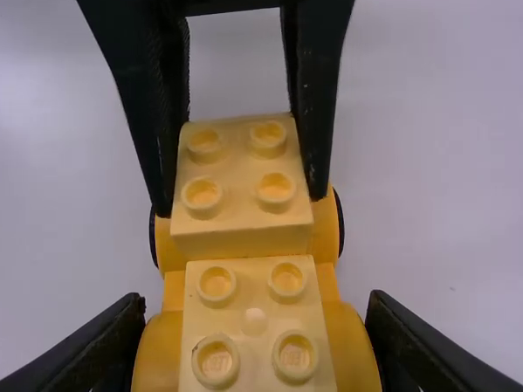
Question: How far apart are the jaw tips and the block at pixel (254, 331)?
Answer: Something like 2.2 cm.

